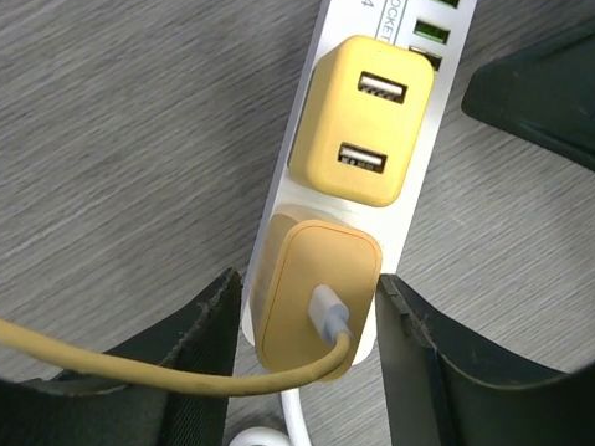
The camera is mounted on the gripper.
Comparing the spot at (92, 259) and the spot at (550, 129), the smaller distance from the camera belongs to the spot at (550, 129).
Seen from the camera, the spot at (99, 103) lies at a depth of eighteen centimetres.
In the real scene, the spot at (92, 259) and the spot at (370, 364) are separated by twelve centimetres, point to point.
